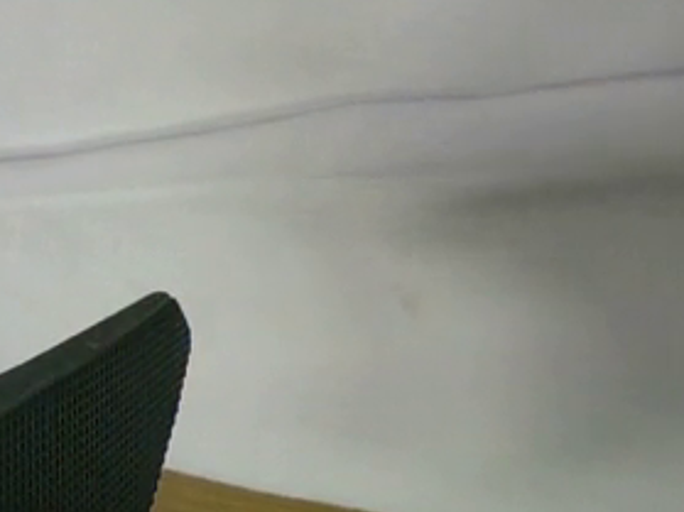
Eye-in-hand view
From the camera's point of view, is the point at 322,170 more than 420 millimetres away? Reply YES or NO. NO
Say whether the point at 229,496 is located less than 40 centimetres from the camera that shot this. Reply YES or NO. YES
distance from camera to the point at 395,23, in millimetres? 169 millimetres
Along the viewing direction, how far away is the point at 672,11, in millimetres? 138 millimetres
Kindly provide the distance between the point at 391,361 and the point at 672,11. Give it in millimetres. 102 millimetres
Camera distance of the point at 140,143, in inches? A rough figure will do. 9 inches
